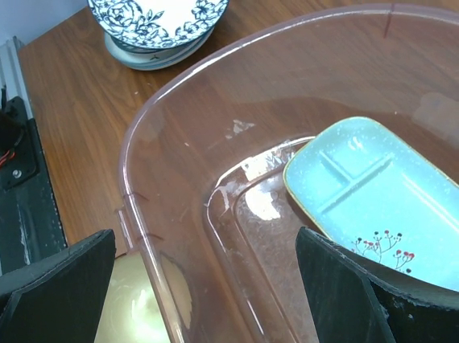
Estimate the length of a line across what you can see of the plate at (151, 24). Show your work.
Real span: about 17.0 cm
Edges: (100, 24), (214, 24)
Span in the image = 214 - 100 = 114 px
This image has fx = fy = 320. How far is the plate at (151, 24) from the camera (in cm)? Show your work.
Depth = focal length * real span / span in the image = 320 * 17.0 / 114 = 47.7 cm
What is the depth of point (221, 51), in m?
0.304
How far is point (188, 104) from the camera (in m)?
0.325
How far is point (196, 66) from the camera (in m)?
0.306
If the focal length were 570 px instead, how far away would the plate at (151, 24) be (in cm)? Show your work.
Depth = focal length * real span / span in the image = 570 * 17.0 / 114 = 85.0 cm
